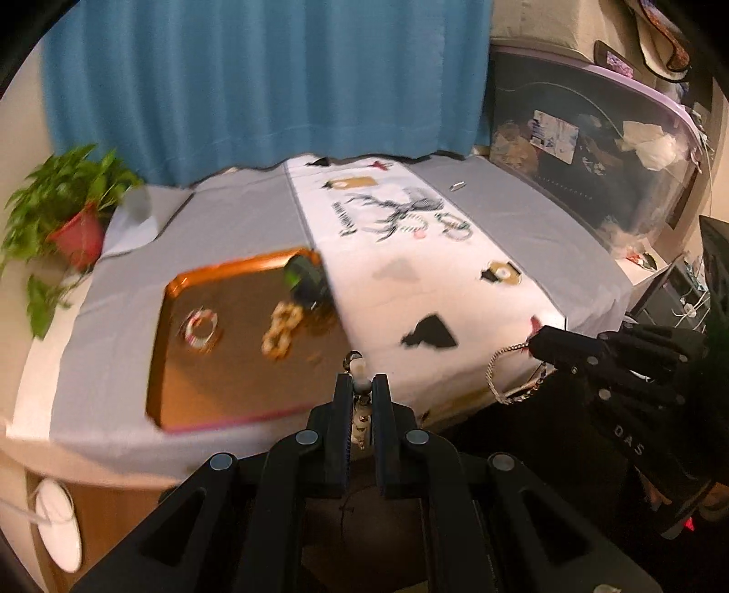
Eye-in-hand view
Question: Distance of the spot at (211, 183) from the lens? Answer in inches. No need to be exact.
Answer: The depth is 25 inches.

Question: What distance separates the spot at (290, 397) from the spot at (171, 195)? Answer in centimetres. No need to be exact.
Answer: I get 57 centimetres.

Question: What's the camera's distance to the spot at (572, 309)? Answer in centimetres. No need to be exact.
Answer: I'd say 36 centimetres.

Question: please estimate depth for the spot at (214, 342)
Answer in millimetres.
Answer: I'd say 317 millimetres.

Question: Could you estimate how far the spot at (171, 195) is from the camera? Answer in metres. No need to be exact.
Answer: Looks like 0.51 metres.

